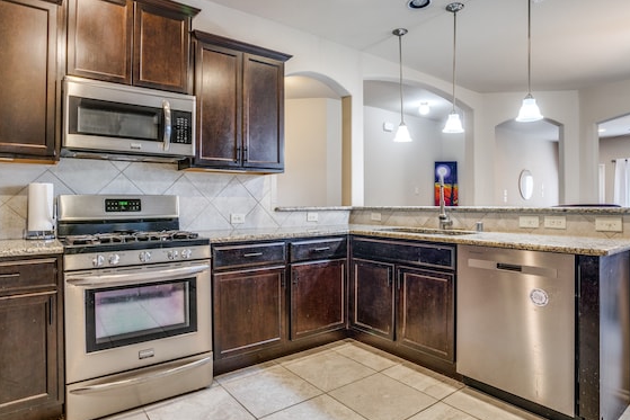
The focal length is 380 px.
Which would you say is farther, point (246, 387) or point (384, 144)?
point (384, 144)

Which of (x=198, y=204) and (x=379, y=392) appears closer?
(x=379, y=392)

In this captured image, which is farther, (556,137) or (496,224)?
(556,137)

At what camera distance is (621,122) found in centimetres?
703

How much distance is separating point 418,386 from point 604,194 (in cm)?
843

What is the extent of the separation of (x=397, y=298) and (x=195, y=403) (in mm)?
1490

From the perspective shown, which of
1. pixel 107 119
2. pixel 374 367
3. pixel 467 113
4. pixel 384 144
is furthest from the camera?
pixel 384 144

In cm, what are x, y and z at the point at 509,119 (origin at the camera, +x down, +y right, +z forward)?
(-130, 280, 564)

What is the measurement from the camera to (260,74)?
2.98 metres

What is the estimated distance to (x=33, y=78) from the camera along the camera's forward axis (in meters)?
2.08

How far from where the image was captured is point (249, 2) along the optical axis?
3040 millimetres

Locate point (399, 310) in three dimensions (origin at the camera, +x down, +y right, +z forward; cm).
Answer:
(72, 60, 280)

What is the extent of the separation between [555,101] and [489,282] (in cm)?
450

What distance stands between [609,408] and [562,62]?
3784mm

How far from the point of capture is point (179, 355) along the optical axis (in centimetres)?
228

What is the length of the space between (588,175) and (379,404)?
4912mm

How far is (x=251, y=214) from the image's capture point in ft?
10.8

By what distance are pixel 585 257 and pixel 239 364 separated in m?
2.12

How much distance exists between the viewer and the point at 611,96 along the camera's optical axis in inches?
205

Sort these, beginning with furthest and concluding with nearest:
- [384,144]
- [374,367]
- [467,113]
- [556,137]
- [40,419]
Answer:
[556,137]
[384,144]
[467,113]
[374,367]
[40,419]

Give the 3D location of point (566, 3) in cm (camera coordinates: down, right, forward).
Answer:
(-164, 199, 310)

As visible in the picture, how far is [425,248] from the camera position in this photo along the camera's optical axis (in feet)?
8.59

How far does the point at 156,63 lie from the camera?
2466 mm
